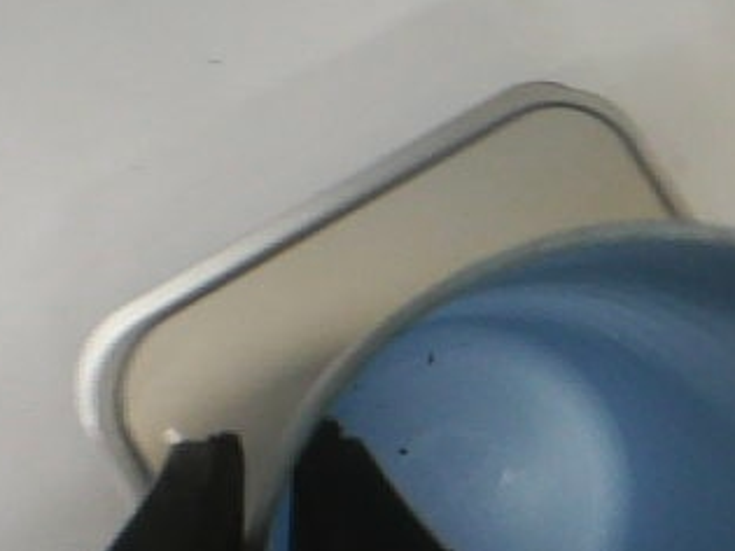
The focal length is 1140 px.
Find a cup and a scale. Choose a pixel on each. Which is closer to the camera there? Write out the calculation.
Cup: pixel (640, 519), depth ≈ 18.3 cm
Scale: pixel (404, 250), depth ≈ 25.6 cm
Depths: 18.3 < 25.6
Closer: cup
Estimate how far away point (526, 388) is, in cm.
18.5
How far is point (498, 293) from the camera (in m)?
0.179
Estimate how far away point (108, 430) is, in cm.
24.9
